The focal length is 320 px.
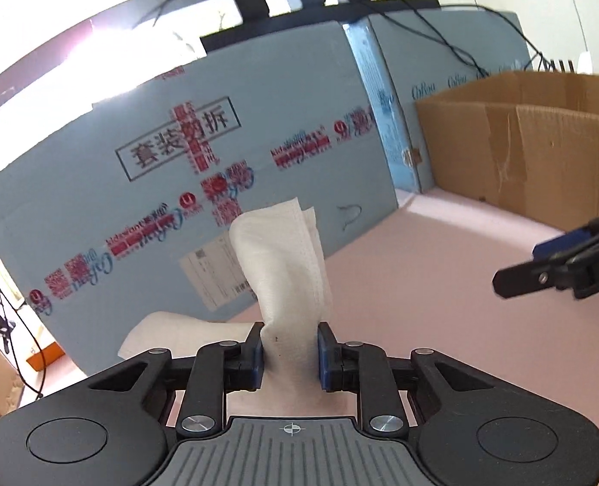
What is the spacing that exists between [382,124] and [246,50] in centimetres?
23.4

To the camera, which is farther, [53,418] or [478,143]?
[478,143]

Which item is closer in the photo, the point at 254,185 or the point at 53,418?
the point at 53,418

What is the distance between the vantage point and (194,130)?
12.54 inches

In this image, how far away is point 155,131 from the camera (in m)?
0.299

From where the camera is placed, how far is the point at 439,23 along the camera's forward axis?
418 millimetres

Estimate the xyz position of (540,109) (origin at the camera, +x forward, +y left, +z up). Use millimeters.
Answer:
(229, -236, 132)

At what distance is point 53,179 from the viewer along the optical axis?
0.836ft

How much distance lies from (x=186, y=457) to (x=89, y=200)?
0.316 metres

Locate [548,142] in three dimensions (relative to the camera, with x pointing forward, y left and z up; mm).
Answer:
(237, -248, 102)

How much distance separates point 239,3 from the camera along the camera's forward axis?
311mm

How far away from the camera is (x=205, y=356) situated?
0.307ft

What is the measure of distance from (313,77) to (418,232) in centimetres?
23.5

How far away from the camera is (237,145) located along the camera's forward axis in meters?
0.345

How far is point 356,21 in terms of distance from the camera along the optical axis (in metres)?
0.378

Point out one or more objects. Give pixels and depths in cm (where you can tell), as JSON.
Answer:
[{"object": "pink table", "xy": [443, 265], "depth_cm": 31.8}, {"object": "white shopping bag", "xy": [288, 265]}]

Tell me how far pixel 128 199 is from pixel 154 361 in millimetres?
267

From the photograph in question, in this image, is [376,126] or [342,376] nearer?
[342,376]
